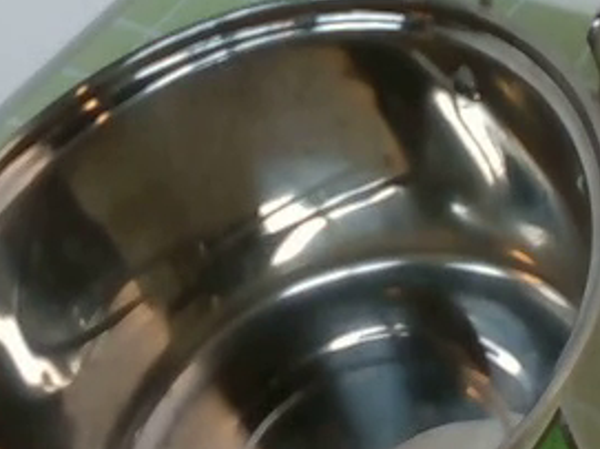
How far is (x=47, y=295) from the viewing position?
1.575ft

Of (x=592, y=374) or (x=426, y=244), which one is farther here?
(x=426, y=244)

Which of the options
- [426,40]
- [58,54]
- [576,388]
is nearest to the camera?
[576,388]

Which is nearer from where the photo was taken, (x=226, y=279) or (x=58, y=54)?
(x=226, y=279)

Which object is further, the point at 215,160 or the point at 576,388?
the point at 215,160

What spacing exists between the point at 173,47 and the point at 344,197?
8.8cm

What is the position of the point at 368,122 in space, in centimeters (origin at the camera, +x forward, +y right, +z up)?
(49.4, 2.5, 3.8)

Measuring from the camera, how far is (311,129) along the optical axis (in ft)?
1.646

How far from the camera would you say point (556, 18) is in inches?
24.28

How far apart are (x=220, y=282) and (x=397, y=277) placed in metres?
0.069

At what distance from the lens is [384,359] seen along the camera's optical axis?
1.689 ft

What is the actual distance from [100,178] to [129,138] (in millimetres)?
18

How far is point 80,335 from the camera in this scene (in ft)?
1.620

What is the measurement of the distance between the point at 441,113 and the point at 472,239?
5.4 cm

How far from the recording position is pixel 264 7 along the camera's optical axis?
1.597ft

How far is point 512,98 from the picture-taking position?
1.439ft

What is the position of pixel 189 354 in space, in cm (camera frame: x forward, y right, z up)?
(52.5, -4.3, -5.1)

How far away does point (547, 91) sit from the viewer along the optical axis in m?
0.416

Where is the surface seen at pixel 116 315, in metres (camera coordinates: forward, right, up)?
(0.504, -0.068, -0.034)

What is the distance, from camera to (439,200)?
0.499m

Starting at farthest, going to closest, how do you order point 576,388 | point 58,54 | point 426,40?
point 58,54
point 426,40
point 576,388

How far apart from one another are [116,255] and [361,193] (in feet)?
0.313
